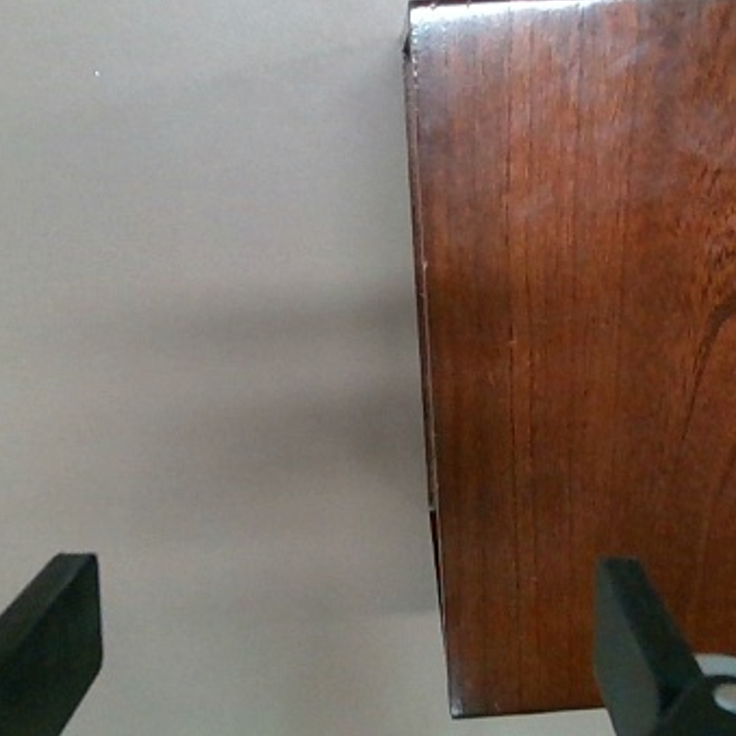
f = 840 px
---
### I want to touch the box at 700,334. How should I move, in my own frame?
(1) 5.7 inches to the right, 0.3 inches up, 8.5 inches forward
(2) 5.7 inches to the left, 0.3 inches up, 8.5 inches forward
(1) 5.7 inches to the right, 0.3 inches up, 8.5 inches forward

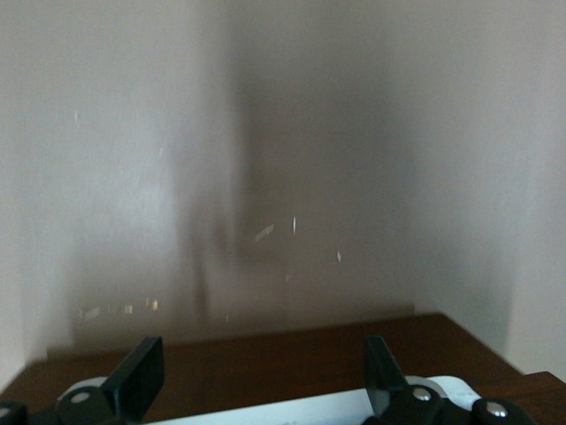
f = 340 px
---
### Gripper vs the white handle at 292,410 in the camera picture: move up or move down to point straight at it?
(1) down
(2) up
(1) down

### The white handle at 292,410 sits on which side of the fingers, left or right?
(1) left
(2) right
(2) right

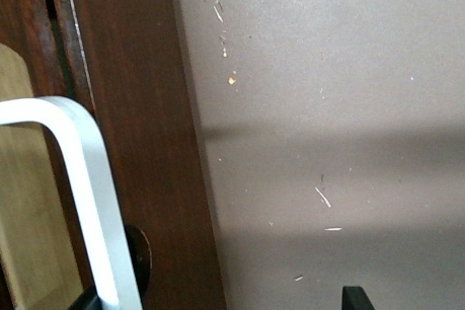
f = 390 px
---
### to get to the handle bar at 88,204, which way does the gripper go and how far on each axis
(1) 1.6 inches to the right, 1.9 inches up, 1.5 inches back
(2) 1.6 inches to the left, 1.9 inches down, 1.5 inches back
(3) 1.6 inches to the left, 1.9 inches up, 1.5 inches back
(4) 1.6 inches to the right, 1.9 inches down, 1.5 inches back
(3) 1.6 inches to the left, 1.9 inches up, 1.5 inches back

